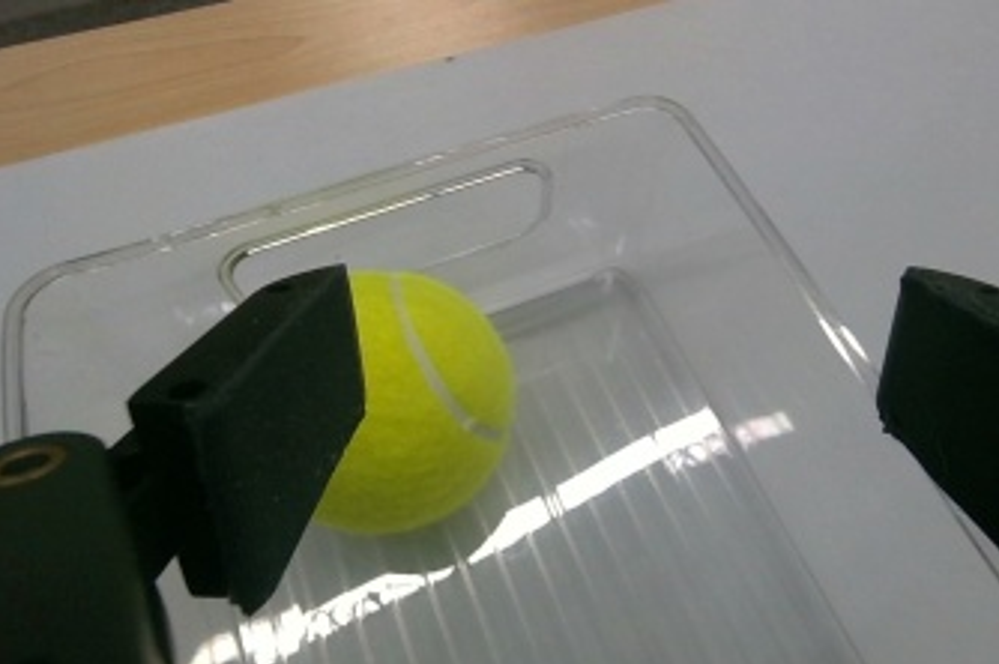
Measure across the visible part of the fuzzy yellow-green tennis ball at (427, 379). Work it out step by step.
True size ≈ 6.0 cm
Opposite edges: (406, 527), (441, 284)
Apparent size = sqrt((441 - 406)^2 + (527 - 284)^2) = 246 px
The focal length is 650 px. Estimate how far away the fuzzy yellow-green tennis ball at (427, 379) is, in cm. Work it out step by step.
Distance = focal length * true size / apparent size = 650 * 6.0 / 246 = 15.9 cm
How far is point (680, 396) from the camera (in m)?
0.214
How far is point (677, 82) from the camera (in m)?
0.285
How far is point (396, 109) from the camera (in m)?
0.266
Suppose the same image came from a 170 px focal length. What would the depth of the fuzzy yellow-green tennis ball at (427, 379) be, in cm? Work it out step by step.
Distance = focal length * true size / apparent size = 170 * 6.0 / 246 = 4.1 cm
